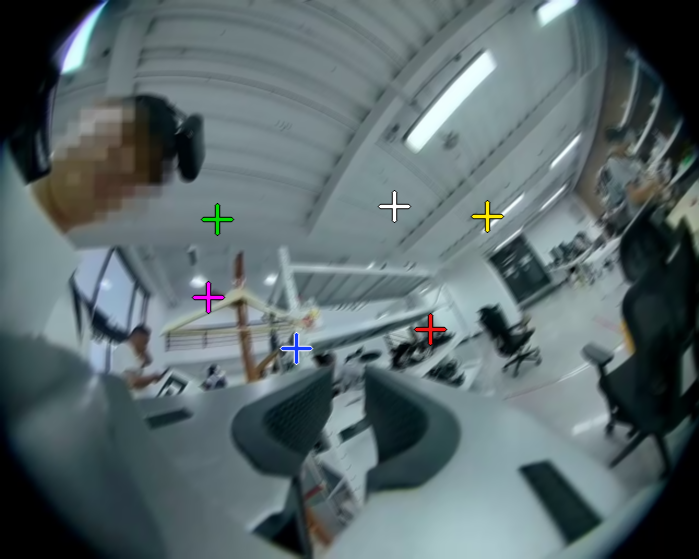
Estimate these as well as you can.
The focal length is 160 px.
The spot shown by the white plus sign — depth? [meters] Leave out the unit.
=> 2.22
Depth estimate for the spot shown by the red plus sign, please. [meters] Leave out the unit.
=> 2.15
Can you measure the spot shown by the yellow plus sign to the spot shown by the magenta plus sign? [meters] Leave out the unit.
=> 9.40
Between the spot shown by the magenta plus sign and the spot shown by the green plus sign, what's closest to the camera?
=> spot shown by the green plus sign
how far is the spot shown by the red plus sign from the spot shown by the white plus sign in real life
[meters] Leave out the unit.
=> 1.82
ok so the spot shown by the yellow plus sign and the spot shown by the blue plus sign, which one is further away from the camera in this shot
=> spot shown by the yellow plus sign
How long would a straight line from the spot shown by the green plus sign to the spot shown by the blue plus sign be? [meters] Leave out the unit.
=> 1.52
